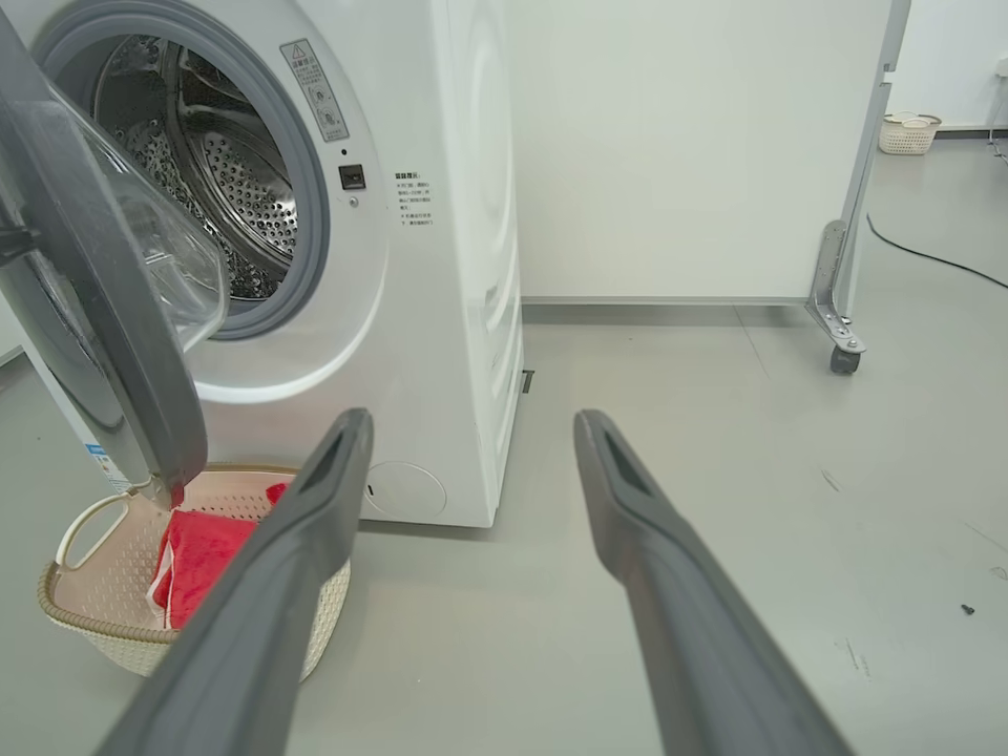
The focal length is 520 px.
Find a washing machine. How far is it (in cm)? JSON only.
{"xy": [300, 113], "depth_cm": 41.3}
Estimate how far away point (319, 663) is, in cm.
53.1
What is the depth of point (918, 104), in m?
2.21
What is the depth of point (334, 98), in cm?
40.2
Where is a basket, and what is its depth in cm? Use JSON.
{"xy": [90, 591], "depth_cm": 53.4}
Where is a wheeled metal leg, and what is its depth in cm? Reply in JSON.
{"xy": [846, 355], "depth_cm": 84.4}
